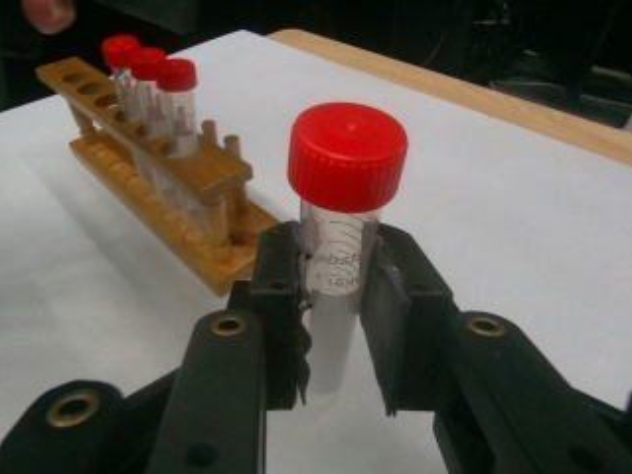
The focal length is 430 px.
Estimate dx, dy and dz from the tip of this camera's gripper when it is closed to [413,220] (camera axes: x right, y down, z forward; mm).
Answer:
(70, -19, 212)

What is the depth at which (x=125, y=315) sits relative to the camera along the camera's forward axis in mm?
261

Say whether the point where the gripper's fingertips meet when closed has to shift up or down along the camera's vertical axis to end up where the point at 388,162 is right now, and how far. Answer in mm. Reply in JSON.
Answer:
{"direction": "up", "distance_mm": 17}

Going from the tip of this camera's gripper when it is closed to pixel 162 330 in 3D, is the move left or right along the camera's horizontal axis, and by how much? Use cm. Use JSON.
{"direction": "left", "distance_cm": 9.4}

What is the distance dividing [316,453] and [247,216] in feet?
0.536

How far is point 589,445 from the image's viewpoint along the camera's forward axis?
0.158ft

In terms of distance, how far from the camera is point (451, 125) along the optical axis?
1.393ft

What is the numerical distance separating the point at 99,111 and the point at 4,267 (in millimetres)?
131

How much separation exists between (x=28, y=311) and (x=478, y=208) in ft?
1.059

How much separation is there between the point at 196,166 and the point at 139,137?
0.059 meters

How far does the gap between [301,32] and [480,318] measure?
27.24 inches

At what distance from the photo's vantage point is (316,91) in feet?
1.582

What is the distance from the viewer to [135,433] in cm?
5.9

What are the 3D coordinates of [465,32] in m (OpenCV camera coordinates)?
(0.516, -0.712, 1.520)

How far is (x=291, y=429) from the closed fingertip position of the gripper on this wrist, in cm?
13.5

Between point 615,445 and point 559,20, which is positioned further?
point 559,20

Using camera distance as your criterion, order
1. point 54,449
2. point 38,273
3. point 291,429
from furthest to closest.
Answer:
point 38,273 > point 291,429 > point 54,449

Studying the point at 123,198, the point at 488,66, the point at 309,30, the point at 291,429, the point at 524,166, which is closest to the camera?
the point at 291,429

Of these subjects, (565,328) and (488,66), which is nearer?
(565,328)

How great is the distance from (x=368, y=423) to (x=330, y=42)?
572 millimetres

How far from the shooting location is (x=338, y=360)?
105 millimetres

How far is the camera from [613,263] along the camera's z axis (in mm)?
292

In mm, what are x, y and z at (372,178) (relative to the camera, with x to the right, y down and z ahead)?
(8, -8, 62)

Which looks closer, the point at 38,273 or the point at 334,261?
the point at 334,261

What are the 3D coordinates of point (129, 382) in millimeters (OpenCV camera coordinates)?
(-103, 80, 229)

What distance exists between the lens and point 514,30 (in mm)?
1816

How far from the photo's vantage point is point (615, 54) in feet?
5.997
